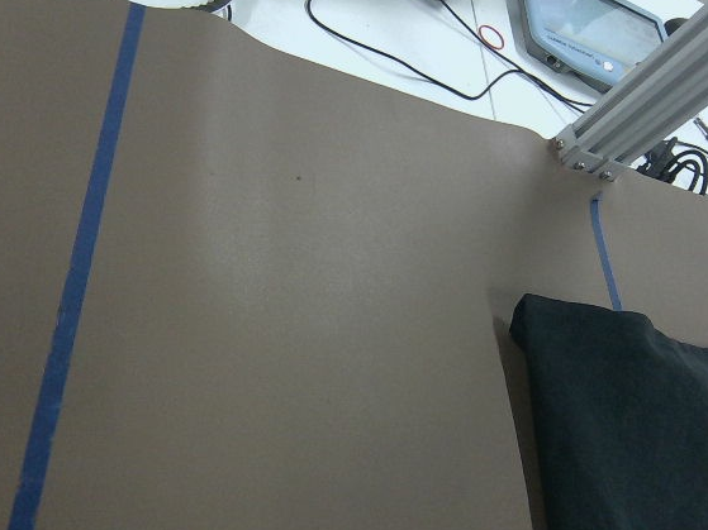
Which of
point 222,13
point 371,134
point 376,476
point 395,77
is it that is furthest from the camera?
point 395,77

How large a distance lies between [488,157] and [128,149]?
289mm

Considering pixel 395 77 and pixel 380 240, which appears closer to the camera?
pixel 380 240

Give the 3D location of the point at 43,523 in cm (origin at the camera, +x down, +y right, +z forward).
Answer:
(11.1, -13.3, 24.9)

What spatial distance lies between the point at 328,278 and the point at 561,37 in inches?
25.07

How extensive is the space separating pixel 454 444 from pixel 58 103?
12.27 inches

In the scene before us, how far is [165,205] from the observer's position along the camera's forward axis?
0.35 meters

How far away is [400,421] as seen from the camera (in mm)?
347

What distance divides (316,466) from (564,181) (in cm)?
35.0

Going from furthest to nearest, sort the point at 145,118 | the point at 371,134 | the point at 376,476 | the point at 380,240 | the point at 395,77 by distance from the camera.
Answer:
the point at 395,77 > the point at 371,134 > the point at 380,240 > the point at 145,118 > the point at 376,476

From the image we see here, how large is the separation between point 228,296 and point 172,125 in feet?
0.40

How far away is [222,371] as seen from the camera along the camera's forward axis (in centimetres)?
31.5

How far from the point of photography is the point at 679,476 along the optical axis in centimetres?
41.2

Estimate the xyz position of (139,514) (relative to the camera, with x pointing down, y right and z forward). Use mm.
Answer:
(114, -98, 266)

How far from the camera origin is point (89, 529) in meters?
0.26

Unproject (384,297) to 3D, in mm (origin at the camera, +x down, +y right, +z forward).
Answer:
(22, 20, 385)

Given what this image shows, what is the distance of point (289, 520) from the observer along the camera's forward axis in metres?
0.29

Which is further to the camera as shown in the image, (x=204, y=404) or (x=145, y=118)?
(x=145, y=118)

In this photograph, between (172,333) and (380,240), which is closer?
(172,333)

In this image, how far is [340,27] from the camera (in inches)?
26.43

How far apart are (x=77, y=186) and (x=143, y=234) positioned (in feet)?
0.15

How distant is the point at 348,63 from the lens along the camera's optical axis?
650 millimetres

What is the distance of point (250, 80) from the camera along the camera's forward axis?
1.388ft
